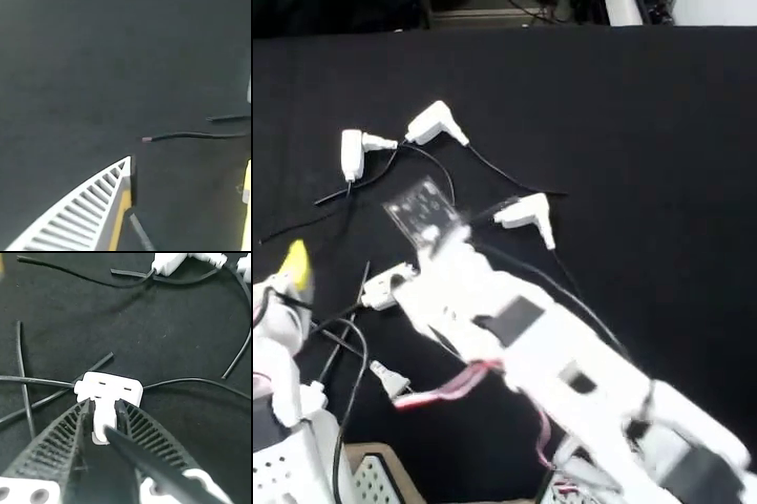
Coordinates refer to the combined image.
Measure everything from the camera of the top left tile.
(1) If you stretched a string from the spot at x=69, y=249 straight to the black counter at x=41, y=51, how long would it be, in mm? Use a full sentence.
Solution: The Euclidean distance from the spot at x=69, y=249 to the black counter at x=41, y=51 measures 275 mm.
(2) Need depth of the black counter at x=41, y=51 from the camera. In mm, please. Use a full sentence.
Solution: The distance from the camera to the black counter at x=41, y=51 is 326 mm.
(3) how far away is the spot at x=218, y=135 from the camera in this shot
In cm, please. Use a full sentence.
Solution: Along the camera's viewing axis, the spot at x=218, y=135 is 25.9 cm out.
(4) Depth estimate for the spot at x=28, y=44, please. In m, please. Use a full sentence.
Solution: Relative to the camera, the spot at x=28, y=44 sits at a depth of 0.332 m.
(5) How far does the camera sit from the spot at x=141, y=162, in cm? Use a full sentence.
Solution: The spot at x=141, y=162 lies at roughly 25.0 cm from the camera.
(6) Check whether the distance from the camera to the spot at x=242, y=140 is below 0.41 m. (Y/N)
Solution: Y
